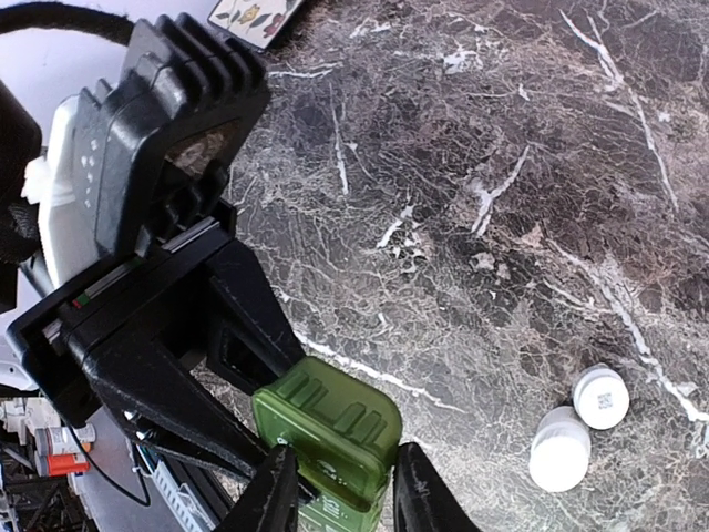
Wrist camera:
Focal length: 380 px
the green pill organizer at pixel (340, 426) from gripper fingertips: 0.014 m
